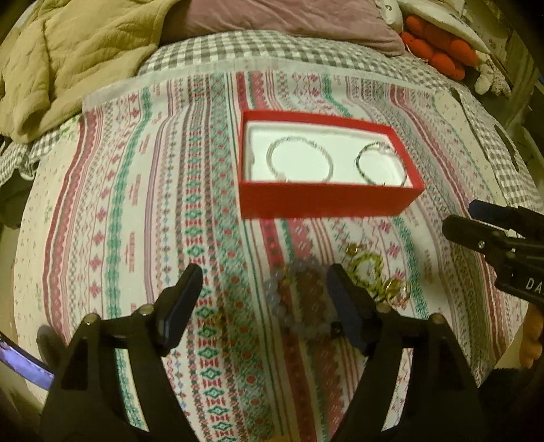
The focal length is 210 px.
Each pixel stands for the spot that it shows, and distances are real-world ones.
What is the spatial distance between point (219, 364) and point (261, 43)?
0.501 meters

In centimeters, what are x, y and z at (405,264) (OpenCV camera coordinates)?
(15.1, 5.2, 18.0)

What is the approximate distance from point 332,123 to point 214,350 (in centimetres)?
24.5

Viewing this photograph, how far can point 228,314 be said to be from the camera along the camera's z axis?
15.6 centimetres

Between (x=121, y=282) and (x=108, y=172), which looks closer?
(x=121, y=282)

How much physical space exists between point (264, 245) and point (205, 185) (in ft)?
0.281

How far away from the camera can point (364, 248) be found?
0.187 metres

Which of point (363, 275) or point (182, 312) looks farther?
point (363, 275)

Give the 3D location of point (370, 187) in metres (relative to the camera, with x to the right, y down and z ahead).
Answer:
(0.088, -0.022, 0.156)

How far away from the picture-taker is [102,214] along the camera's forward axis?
0.186 meters

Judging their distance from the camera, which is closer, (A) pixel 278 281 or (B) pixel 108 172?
(A) pixel 278 281

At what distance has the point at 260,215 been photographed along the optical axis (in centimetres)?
18.9

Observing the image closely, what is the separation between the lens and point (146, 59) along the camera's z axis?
0.302 meters

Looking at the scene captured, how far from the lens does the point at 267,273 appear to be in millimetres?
174

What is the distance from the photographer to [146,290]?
157 mm

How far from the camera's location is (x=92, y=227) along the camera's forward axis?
180 millimetres

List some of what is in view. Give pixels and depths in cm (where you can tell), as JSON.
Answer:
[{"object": "pale bead bracelet", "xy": [292, 299]}, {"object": "red box", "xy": [323, 201], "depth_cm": 17.2}, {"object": "silver bracelet", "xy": [299, 163]}, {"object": "green-gold bracelet", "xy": [367, 272]}, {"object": "darker bracelet", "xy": [381, 163]}]

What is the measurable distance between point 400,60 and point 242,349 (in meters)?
0.878
